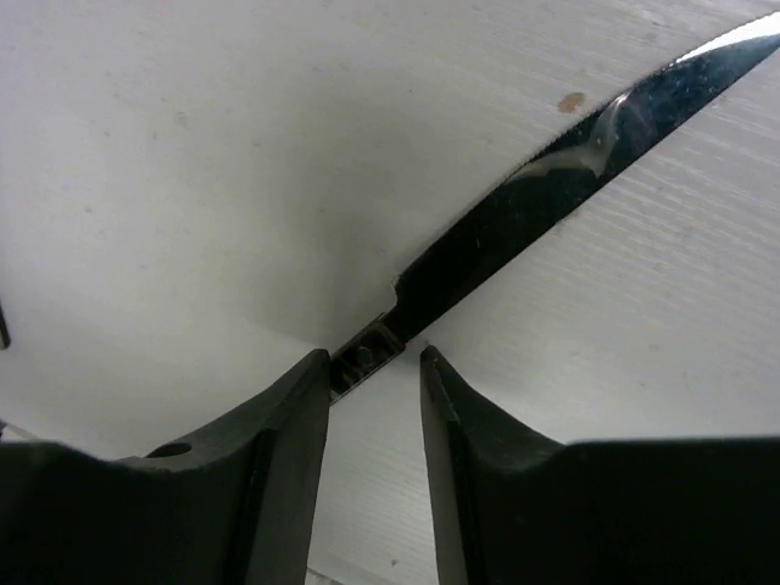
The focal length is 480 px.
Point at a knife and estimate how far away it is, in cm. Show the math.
Pixel: (551, 185)
Endpoints: (522, 165), (564, 217)
Size in the image = √((564 - 522)² + (217 - 165)²) = 67 px
Actual size ≈ 1.7 cm
Depth = focal length · actual size / size in the image = 480 · 1.7 / 67 = 12.2 cm
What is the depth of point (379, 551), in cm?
19.2
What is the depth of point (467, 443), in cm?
7.6
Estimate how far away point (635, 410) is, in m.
0.141
